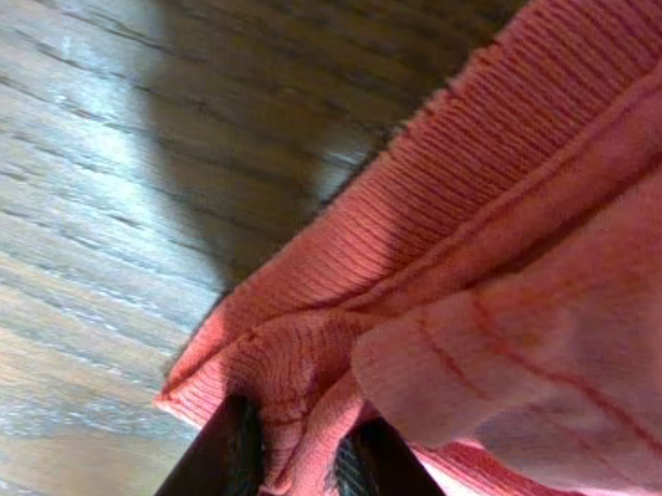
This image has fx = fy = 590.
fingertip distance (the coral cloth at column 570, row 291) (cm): 5
